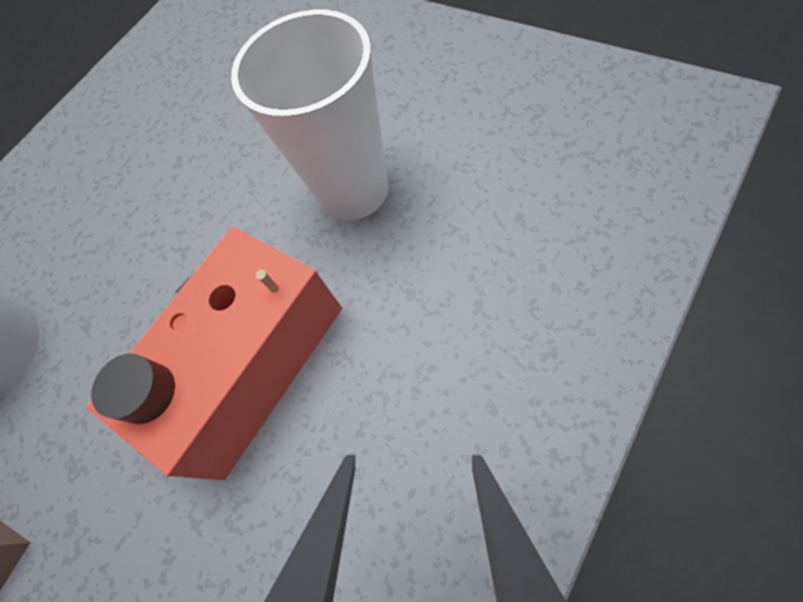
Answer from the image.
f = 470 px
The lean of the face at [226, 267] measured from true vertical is 90°.
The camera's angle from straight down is 25°.
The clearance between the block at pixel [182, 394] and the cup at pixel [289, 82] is 0.050 m.
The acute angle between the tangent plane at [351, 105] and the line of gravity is 6°.
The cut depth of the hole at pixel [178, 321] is 0.003 m.
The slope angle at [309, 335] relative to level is 90°.
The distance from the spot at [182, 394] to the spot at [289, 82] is 0.192 m.
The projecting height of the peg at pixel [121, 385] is 0.019 m.
